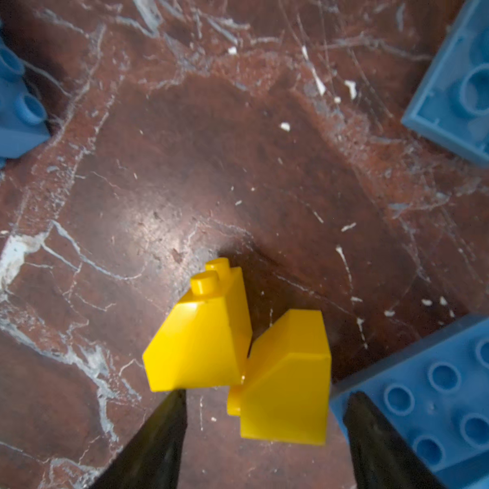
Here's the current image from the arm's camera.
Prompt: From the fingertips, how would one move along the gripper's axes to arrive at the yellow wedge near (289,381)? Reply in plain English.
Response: Along the gripper's own axes, the yellow wedge near (289,381) is offset from the fingertips by 0.009 metres to the right, 0.012 metres up and 0.002 metres back.

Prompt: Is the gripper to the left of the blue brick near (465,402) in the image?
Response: yes

